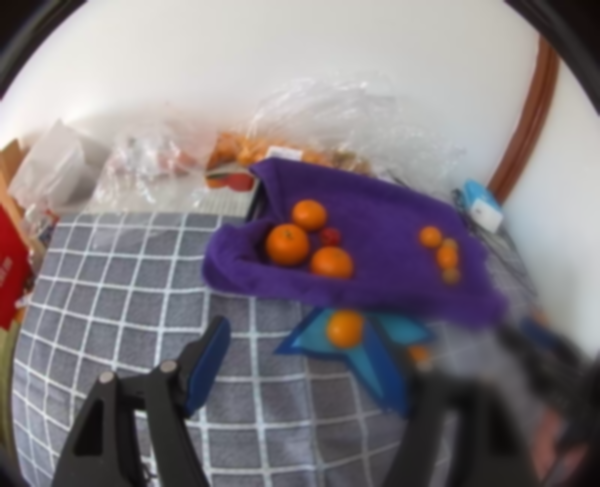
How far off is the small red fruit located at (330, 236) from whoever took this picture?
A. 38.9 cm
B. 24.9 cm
B

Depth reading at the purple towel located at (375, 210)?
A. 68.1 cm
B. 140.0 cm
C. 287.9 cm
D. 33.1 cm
D

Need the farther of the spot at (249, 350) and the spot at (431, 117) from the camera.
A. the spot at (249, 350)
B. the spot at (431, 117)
B

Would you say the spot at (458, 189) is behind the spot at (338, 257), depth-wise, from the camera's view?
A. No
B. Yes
B

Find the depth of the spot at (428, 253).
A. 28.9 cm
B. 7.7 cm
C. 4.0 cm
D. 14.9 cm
A

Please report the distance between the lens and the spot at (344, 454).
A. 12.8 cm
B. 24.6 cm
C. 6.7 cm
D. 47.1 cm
A

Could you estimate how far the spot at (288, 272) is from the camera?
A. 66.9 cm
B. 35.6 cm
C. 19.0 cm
C

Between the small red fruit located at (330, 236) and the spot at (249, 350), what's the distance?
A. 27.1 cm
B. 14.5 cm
B

